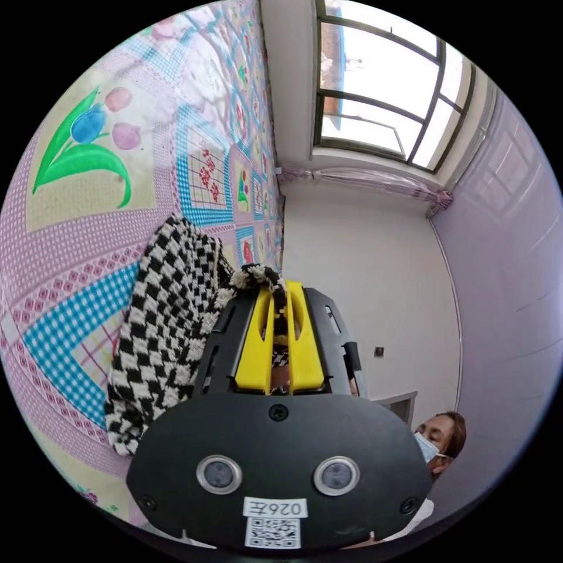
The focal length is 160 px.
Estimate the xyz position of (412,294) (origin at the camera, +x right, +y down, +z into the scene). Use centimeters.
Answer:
(128.3, 6.0, 137.1)

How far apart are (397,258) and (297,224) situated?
112.5cm

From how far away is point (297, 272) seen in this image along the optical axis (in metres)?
1.533

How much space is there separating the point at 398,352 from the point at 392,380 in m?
0.257

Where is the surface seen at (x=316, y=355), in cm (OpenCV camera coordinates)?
(1.5, 3.2, 7.3)

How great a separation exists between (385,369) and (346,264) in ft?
3.406

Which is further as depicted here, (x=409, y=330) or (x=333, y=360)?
(x=409, y=330)

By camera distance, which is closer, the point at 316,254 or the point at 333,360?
the point at 333,360

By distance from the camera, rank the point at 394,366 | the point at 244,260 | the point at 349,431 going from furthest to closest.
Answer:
1. the point at 394,366
2. the point at 244,260
3. the point at 349,431

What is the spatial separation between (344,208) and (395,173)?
0.717 meters

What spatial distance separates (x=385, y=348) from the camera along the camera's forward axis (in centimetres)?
125.8

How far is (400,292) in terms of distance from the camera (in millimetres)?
1388

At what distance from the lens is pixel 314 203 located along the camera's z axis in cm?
172.2

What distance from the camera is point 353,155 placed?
1.254 m

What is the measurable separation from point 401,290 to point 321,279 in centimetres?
82.9

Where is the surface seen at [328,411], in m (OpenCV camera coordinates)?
(0.015, 0.042, 0.046)

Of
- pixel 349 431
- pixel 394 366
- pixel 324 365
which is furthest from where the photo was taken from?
pixel 394 366

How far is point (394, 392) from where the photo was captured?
3.659 feet

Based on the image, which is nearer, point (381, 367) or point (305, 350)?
point (305, 350)

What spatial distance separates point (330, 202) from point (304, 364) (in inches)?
79.43

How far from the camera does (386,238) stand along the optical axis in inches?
61.34

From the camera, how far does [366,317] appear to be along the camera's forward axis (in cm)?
135.8

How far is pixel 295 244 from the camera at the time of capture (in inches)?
63.35
